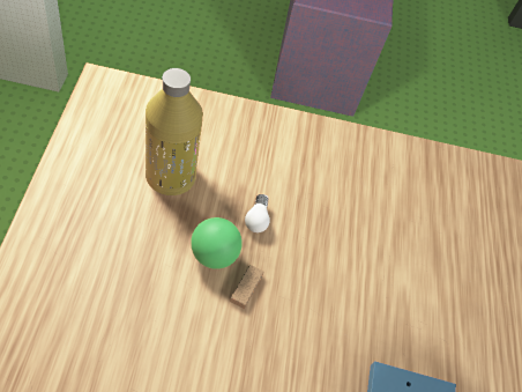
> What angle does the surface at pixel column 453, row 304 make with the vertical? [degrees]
About 90 degrees
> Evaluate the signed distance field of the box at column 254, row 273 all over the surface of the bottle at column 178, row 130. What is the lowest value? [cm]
About 13.5 cm
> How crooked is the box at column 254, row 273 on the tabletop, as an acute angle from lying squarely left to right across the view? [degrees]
About 65 degrees
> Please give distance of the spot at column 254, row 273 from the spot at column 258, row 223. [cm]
About 6.3 cm
